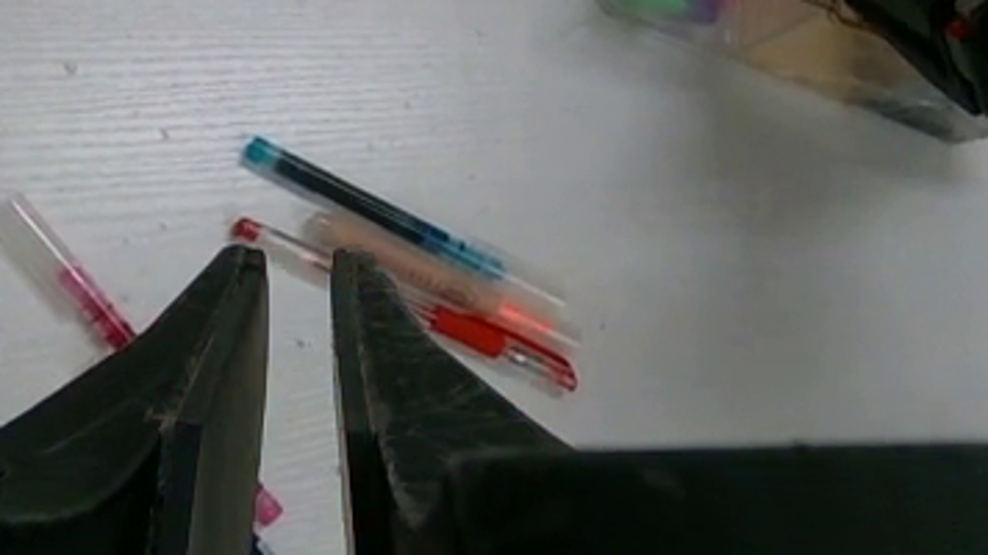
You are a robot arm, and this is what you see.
**Tell me how much farther the gripper must advance to line up with the light pink pen at (18, 228).**
5.0 inches.

**How far do the fingertips need to slide left or right to match up with the light pink pen at (18, 228)?**
Left: 4.0 inches.

